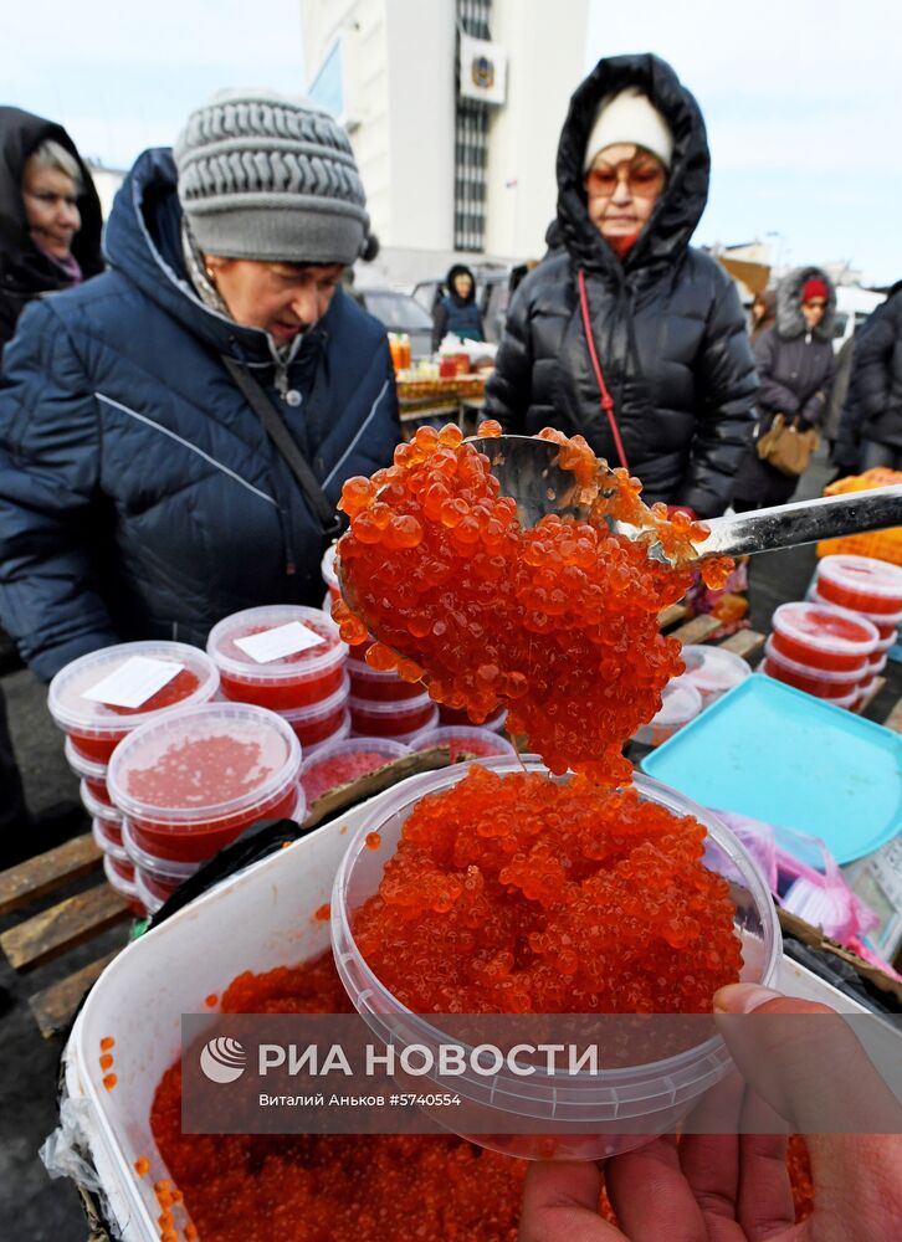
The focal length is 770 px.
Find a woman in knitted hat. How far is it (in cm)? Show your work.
Location: (633, 298)
Endpoints: (618, 56), (651, 499)
Apparent size = √((651 - 618)² + (499 - 56)²) = 444 px
Real size ≈ 97.7 cm
Depth = focal length × real size / apparent size = 770 × 97.7 / 444 = 169.4 cm
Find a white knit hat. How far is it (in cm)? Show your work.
Location: (629, 127)
Endpoints: (592, 127), (669, 127)
Apparent size = 669 - 592 = 77 px
Real size ≈ 15.7 cm
Depth = focal length × real size / apparent size = 770 × 15.7 / 77 = 157.0 cm
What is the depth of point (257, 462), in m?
1.252
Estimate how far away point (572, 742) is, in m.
0.642
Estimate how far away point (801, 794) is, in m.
1.126
